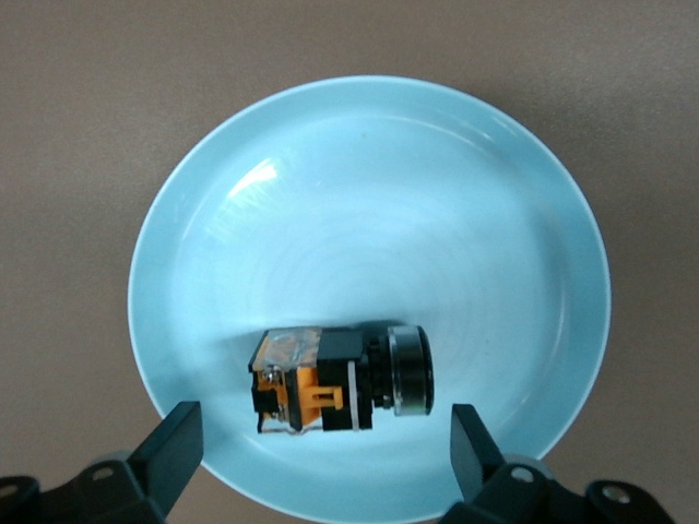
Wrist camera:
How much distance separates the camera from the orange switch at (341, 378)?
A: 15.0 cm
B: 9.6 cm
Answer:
A: 15.0 cm
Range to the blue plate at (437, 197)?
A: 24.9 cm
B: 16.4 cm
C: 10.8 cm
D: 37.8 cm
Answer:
B: 16.4 cm
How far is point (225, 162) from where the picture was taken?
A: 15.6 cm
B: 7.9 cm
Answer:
A: 15.6 cm
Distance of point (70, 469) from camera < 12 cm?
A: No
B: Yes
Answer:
A: No
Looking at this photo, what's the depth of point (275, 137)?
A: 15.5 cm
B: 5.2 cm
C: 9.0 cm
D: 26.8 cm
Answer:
A: 15.5 cm
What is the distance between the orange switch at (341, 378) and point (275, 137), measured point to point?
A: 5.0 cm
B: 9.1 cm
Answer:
B: 9.1 cm
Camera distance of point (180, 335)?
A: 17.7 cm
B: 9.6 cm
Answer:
A: 17.7 cm
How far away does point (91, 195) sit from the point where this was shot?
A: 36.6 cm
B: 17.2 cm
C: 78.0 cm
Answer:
B: 17.2 cm
